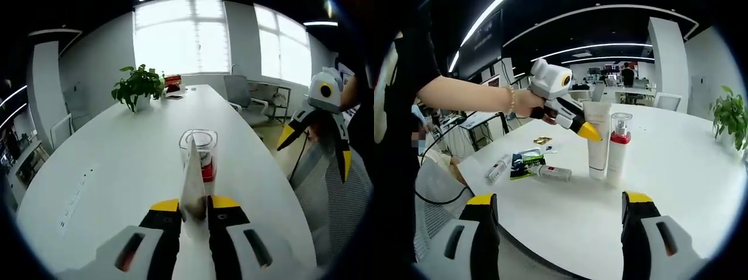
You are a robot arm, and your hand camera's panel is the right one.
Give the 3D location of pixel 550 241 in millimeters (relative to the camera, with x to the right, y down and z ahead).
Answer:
(-17, 183, 168)

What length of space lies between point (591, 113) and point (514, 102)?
168mm

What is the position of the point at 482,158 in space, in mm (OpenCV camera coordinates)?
(-346, 82, 475)

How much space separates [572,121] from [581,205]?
7.00 inches

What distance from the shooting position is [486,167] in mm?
405

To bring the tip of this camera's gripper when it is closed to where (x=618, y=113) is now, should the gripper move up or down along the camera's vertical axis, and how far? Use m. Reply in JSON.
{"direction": "up", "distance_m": 0.106}

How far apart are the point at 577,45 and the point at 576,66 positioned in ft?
5.080

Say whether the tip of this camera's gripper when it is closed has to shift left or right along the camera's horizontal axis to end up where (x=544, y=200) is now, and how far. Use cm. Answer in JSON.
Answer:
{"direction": "left", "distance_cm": 4.6}

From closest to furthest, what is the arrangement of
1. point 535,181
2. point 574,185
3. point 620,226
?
point 620,226
point 574,185
point 535,181

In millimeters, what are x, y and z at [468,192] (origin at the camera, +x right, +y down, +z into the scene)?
(-291, 166, 287)

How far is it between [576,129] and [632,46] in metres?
6.381

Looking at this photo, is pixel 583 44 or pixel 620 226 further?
pixel 583 44

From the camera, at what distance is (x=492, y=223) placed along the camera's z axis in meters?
0.061

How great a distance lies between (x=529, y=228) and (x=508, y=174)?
0.207m

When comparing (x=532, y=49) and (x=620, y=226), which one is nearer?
(x=620, y=226)

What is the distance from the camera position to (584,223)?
0.635 ft

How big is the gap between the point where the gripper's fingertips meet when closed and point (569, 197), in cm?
15.3

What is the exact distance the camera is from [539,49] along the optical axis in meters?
4.137

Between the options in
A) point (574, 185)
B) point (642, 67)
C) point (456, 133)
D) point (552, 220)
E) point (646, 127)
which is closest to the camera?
point (552, 220)

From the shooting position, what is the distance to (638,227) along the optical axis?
0.156 feet

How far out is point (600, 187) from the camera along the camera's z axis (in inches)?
10.71

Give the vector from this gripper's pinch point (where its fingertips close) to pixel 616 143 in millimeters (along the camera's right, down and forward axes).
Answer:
(95, -50, 87)

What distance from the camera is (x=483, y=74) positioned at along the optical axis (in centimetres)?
395.4

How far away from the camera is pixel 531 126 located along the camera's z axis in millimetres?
749

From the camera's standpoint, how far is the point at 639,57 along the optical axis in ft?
13.471

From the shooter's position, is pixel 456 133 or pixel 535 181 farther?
pixel 456 133

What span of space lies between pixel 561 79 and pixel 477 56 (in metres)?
0.746
